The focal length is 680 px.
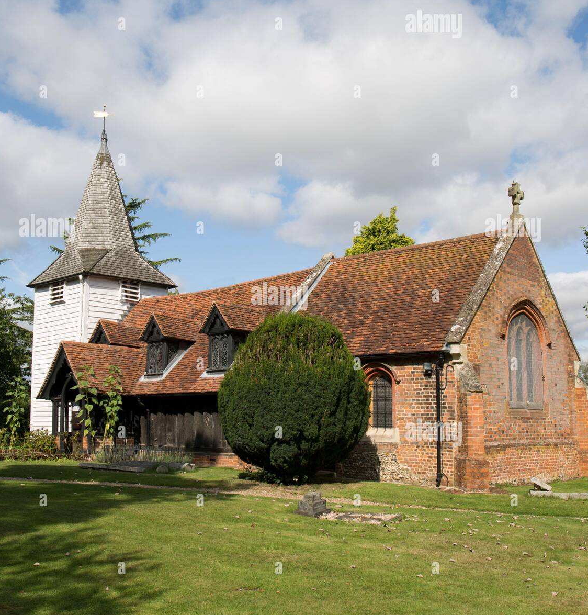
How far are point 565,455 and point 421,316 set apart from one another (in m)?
7.69

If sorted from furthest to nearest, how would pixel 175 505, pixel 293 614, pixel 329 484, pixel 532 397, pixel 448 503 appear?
pixel 532 397, pixel 329 484, pixel 448 503, pixel 175 505, pixel 293 614

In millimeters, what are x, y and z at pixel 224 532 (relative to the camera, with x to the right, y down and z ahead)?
(-1140, 3671, 10948)

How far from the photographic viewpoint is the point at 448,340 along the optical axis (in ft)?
64.2

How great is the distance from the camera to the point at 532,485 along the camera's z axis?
68.1 feet

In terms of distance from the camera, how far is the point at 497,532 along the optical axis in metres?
12.2

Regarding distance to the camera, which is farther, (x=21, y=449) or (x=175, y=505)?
(x=21, y=449)

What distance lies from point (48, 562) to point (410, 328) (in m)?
14.7

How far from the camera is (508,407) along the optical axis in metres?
21.3

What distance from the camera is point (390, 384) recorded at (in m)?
21.2

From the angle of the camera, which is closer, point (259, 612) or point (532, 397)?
point (259, 612)

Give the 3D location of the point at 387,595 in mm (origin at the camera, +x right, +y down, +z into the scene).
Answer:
(1084, 3322, 7771)

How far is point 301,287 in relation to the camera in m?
26.0

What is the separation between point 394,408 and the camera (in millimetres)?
20953

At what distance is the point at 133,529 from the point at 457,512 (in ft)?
24.3

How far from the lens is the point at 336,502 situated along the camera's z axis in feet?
50.6

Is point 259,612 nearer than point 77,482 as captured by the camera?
Yes

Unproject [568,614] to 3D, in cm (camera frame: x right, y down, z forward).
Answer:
(296, 332, 731)

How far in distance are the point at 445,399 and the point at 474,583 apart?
11388 millimetres

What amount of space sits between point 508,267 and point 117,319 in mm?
19899

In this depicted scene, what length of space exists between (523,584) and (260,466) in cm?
1079

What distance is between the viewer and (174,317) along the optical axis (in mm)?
28207

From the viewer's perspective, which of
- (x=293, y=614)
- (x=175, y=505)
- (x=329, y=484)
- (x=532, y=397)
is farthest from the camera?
(x=532, y=397)
